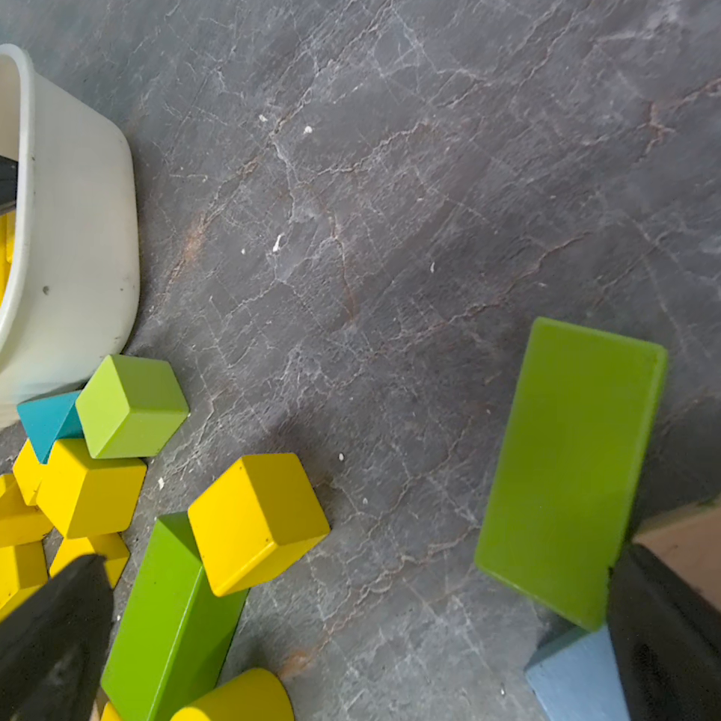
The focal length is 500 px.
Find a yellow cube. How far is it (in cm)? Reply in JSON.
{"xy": [259, 521], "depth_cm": 15.5}
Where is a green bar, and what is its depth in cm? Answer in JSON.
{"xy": [175, 619], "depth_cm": 16.8}
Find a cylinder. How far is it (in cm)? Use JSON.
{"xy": [228, 718], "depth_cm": 15.5}
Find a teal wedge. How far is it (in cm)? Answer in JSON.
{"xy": [46, 419], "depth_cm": 23.0}
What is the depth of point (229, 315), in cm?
22.1
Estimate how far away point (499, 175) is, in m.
0.17
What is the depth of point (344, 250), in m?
0.19
